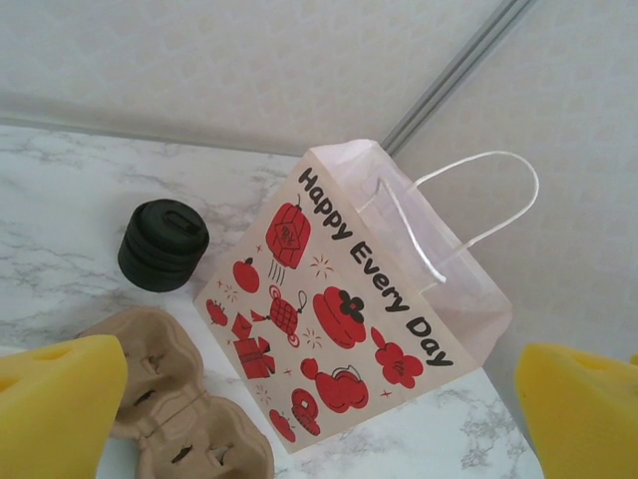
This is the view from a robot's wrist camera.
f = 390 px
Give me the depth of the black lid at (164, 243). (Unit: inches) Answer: 16.3in
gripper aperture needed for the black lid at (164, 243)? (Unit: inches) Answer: 3.3in
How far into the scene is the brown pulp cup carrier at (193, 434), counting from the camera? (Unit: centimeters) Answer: 36.0cm
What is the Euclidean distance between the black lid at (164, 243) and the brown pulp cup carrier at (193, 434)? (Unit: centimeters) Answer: 19.0cm
